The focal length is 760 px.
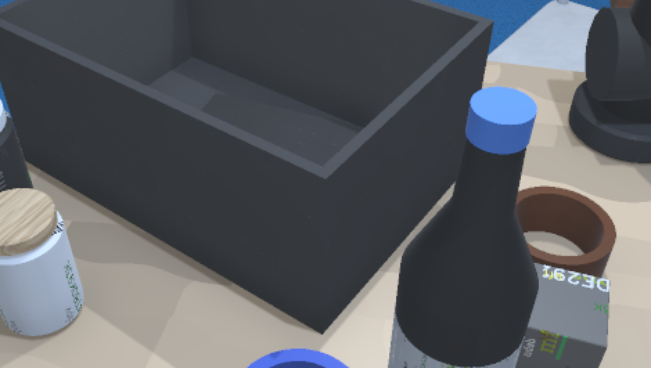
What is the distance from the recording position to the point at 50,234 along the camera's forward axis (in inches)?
22.25

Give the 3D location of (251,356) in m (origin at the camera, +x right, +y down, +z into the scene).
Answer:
(-0.060, 0.138, 0.607)

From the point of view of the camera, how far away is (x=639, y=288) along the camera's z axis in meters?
0.67

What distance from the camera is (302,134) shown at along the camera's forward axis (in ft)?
2.57

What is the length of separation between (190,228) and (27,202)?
0.14 m

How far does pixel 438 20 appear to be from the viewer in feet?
2.28

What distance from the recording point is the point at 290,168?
527 mm

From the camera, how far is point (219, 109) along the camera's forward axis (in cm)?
81.5

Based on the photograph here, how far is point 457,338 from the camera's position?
0.41m

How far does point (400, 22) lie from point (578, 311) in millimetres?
315

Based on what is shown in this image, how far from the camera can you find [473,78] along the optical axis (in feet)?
2.25

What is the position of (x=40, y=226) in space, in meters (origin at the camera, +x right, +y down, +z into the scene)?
(-0.212, 0.031, 0.555)

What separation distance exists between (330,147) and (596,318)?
0.32 meters

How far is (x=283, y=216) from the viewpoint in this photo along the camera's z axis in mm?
564

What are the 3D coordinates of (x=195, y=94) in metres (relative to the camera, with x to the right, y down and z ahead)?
(-0.150, -0.104, 0.871)
